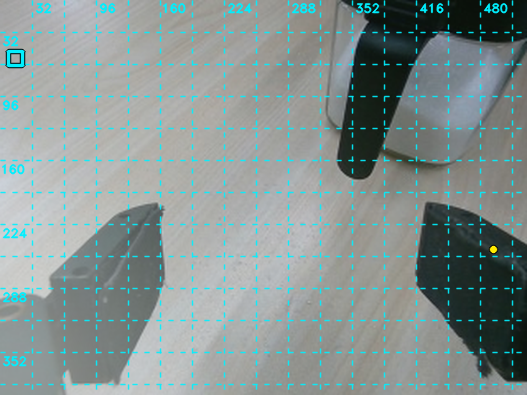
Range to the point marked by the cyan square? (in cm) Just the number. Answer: 24.6
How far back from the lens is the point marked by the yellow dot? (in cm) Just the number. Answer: 7.1
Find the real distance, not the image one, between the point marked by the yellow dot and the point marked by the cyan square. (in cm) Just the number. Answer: 30.0
